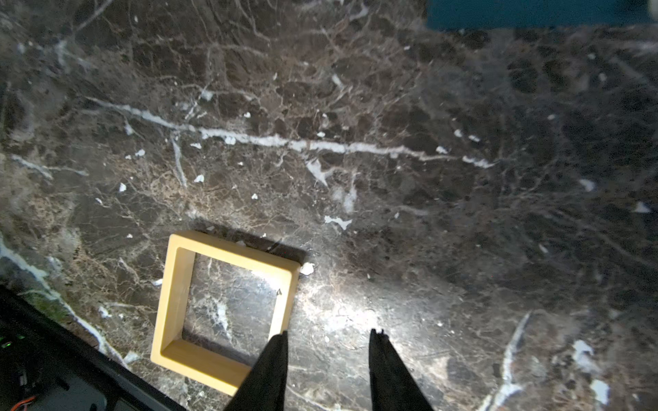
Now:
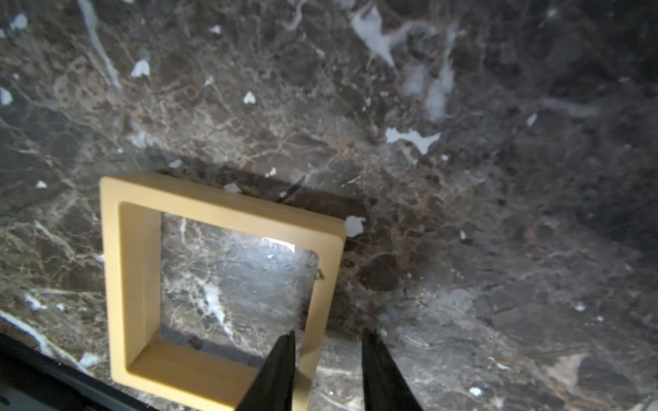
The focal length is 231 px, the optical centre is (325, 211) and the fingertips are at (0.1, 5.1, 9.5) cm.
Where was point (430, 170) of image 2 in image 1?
[348, 238]
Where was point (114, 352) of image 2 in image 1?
[155, 342]
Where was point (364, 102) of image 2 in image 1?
[313, 202]
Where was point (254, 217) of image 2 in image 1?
[252, 260]
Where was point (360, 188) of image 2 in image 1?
[311, 246]
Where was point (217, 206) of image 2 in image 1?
[231, 253]
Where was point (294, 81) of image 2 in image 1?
[278, 189]
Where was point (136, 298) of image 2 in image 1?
[174, 308]
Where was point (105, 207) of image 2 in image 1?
[169, 249]
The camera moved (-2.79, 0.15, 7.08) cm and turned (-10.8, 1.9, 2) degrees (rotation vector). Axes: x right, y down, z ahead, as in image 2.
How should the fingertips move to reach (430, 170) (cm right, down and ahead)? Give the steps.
In image 1: (348, 238)
Lens distortion: small
Without the rotation = (348, 238) rotated by (10.8, -1.9, -2) degrees = (340, 194)
Parallax in x = 340 − 430 = -90 px
Pixels from centre = 340 − 325 = 15 px
Depth = (focal length × move right − pixels from centre × move ahead) / parallax = (231 × (-2.79) − 15 × 7.08) / (-90) = (-644.49 − 106.2) / (-90) = -750.69 / (-90) = 8.3 cm
Right of the camera = (x − centre x) × depth / focal length = (430 − 325) × 8.3 / 231 = 3.8 cm
Down from the camera = (y − centre y) × depth / focal length = (170 − 211) × 8.3 / 231 = -1.5 cm
Offset = (right, down, depth) − fingertips = (3.8, -1.5, 8.3) − (0.1, 5.1, 9.5) = (3.7, -6.6, -1.2) cm
If I closed now, would that point be between the fingertips? no
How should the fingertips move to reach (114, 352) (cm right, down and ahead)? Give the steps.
In image 1: (155, 342)
Lens distortion: small
Without the rotation = (155, 342) rotated by (10.8, -1.9, -2) degrees = (162, 297)
Parallax in y = 297 − 352 = -55 px
Pixels from centre = 297 − 211 = 86 px
Depth = (focal length × move down − pixels from centre × move ahead) / parallax = (231 × 0.15 − 86 × 7.08) / (-55) = (34.65 − 608.88) / (-55) = -574.23 / (-55) = 10.4 cm
Right of the camera ≈ -9.5 cm
Down from the camera ≈ 5.9 cm
Offset = (right, down, depth) − fingertips = (-9.5, 5.9, 10.4) − (0.1, 5.1, 9.5) = (-9.6, 0.8, 0.9) cm
If I closed now, would that point be between the fingertips? no
